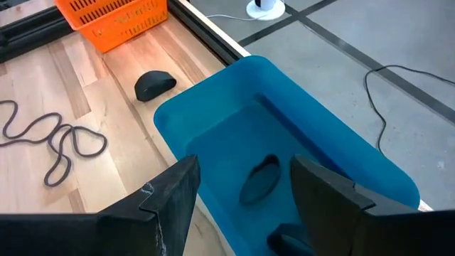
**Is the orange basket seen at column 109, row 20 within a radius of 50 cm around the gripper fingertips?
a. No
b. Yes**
b.

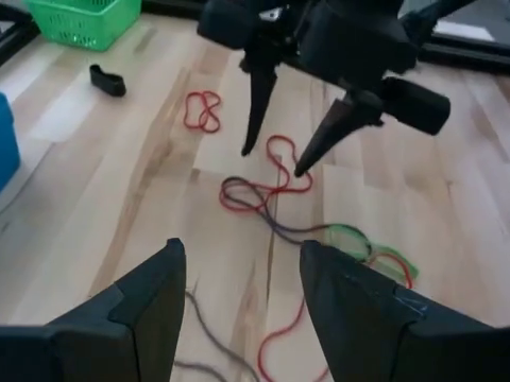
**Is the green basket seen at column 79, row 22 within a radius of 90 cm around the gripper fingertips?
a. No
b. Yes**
b.

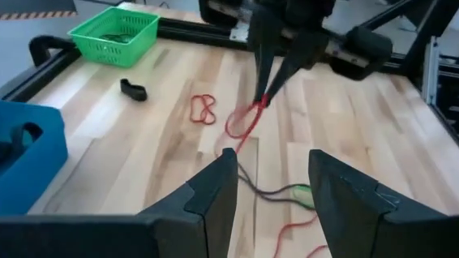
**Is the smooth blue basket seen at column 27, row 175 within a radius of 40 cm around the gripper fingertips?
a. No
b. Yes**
b.

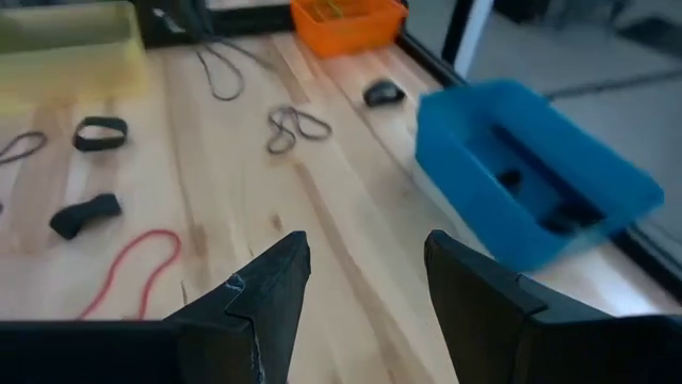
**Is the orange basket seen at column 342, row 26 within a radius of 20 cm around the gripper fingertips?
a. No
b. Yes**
a.

